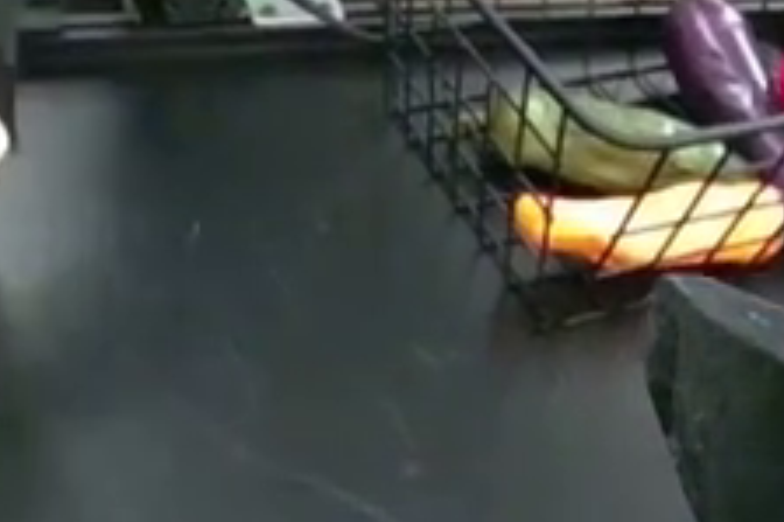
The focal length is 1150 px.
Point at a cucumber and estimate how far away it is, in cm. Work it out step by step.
Location: (526, 138)
Endpoints: (485, 115), (736, 178)
Size in the image = sqrt((736 - 485)^2 + (178 - 115)^2) = 259 px
True size: about 11.5 cm
Distance = focal length * true size / size in the image = 1150 * 11.5 / 259 = 51.1 cm
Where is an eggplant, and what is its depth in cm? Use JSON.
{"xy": [722, 75], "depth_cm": 55.5}
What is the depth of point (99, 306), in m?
0.468
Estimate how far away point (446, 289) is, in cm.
48.4
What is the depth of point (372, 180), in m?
0.541
